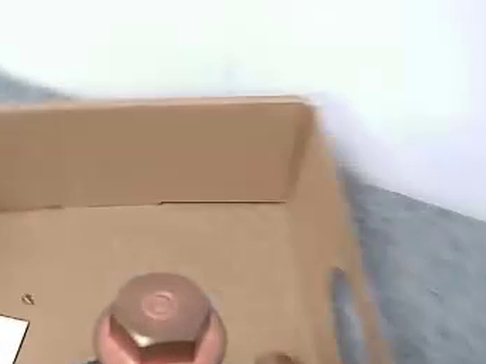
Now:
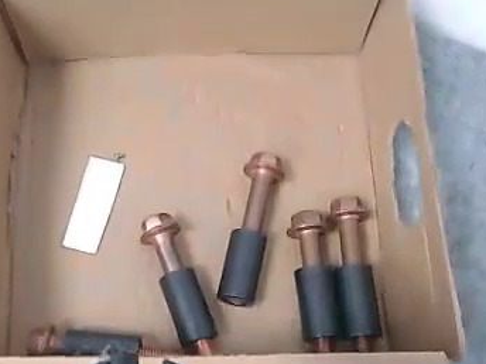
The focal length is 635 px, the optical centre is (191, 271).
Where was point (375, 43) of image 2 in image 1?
[302, 190]
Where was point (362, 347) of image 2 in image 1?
out of view
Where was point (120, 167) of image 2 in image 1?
[23, 324]
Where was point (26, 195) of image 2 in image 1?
out of view
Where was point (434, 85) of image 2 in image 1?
[370, 234]
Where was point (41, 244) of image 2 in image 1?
out of view
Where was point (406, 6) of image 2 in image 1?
[328, 155]
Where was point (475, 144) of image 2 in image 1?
[421, 294]
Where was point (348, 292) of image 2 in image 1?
out of view
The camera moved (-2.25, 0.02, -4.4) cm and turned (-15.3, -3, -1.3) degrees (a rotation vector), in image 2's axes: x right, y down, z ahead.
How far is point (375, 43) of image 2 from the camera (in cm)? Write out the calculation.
Same point in image 1: (302, 190)
Lens distortion: small
Without the rotation = (302, 190) rotated by (15.3, 3, 1.3) degrees = (350, 8)
Disparity in y = 8 - 43 = -35 px
Pixels from centre = 8 - 271 = -263 px
Depth = (focal length * move down - pixels from centre * move ahead) / disparity = (635 * 0.02 - (-263) * (-4.4)) / (-35) = (12.7 - 1157.2) / (-35) = -1144.5 / (-35) = 32.7 cm
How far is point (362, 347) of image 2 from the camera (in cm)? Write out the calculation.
Same point in image 1: out of view, so can't triangulate
Depth by eye: about 29.6 cm
